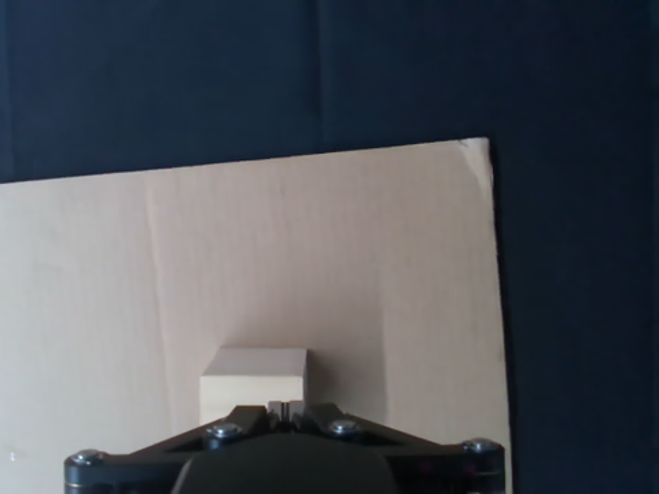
Prompt: How far away does the surface at (166, 62) sit from the point where this was shot?
A: 40.2 centimeters
B: 25.8 centimeters
Response: A

Prompt: Let me check the distance from the surface at (242, 297) to the surface at (166, 62).
A: 16.3 centimeters
B: 11.0 centimeters
Response: A

Prompt: Range to the surface at (332, 95)?
A: 25.7 centimeters
B: 10.4 centimeters
C: 40.4 centimeters
D: 16.4 centimeters
Response: C

Prompt: At what distance from the camera does the surface at (19, 34) appear?
A: 82.7 centimeters
B: 40.1 centimeters
Response: B

Prompt: At what distance from the camera does the surface at (242, 297) appear?
A: 74.9 centimeters
B: 41.2 centimeters
Response: B

Prompt: The surface at (94, 54) is how far from the camera?
A: 40.2 centimeters
B: 28.4 centimeters
Response: A

